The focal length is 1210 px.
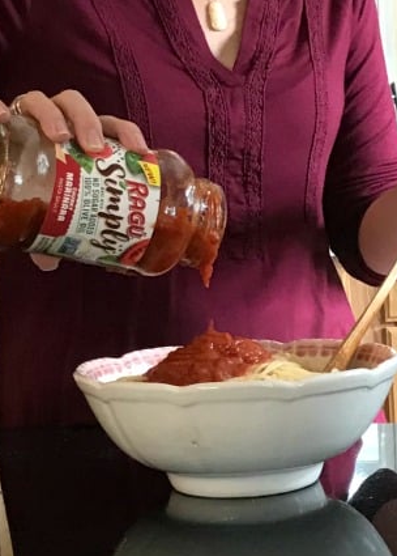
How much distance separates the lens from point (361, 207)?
133cm

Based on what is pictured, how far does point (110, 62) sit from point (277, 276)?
274 mm

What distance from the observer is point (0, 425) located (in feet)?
4.08

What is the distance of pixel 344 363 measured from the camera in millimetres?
926

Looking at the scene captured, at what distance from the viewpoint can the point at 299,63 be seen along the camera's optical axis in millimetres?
1249

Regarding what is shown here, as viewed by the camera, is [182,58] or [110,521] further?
[182,58]

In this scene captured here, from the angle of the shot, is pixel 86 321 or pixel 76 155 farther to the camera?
pixel 86 321

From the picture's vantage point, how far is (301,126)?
1244mm

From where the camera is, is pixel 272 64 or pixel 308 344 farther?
pixel 272 64

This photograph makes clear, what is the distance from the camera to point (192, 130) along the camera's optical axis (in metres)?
1.19

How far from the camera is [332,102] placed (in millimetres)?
1275

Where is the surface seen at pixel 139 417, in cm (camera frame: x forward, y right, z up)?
(82, -4, -9)

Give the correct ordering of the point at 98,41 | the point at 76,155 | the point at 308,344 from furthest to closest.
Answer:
the point at 98,41 > the point at 308,344 > the point at 76,155

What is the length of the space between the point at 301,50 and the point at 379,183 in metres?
0.18

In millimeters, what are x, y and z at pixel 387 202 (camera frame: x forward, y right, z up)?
(1256, 195, 78)

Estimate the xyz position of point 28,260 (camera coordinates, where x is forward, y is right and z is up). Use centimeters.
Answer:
(121, -17, 2)

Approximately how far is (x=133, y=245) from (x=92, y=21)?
40 centimetres

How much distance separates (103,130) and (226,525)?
288 millimetres

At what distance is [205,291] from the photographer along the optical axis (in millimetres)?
1201

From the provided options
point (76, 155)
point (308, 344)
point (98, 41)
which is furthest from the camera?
point (98, 41)

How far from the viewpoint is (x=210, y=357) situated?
33.9 inches

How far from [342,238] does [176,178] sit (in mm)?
502

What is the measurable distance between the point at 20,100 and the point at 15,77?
0.39 m
